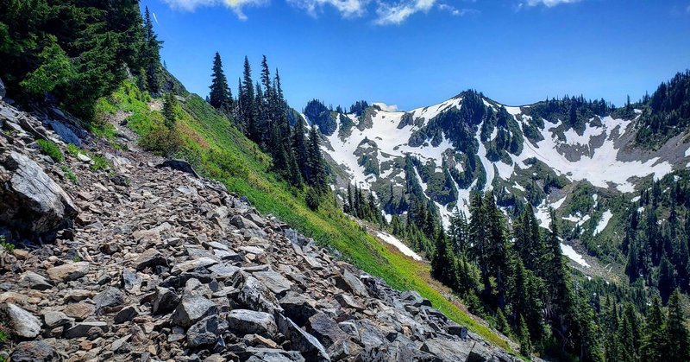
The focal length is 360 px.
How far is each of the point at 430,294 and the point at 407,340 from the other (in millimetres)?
25821

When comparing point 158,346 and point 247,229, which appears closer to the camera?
point 158,346

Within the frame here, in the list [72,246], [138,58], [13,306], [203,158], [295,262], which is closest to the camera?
[13,306]

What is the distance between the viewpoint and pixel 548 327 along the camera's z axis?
54.9 metres

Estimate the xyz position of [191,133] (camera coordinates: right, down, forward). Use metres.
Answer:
(-14.74, -4.57, 34.41)

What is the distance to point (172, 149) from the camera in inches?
944

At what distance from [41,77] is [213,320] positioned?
1564 cm

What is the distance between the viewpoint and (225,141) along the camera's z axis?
50438 mm

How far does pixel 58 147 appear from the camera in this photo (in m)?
13.7

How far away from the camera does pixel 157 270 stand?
898cm

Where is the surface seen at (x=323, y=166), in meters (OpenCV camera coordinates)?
(-4.90, -3.27, 79.69)

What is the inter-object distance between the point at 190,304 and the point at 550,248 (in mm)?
63416

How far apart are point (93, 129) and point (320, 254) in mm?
14130

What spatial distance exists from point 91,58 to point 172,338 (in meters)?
19.7

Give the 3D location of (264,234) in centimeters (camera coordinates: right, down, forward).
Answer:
(-328, 217, 1452)

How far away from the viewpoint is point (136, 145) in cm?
2239

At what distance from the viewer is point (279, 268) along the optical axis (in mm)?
11570

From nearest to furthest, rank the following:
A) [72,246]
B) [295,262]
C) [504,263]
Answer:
[72,246] → [295,262] → [504,263]

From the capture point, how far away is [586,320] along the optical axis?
52.3m

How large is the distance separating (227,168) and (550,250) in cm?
5415

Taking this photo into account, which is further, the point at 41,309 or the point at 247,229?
the point at 247,229

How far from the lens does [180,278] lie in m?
8.31

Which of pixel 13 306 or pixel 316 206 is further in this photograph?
pixel 316 206
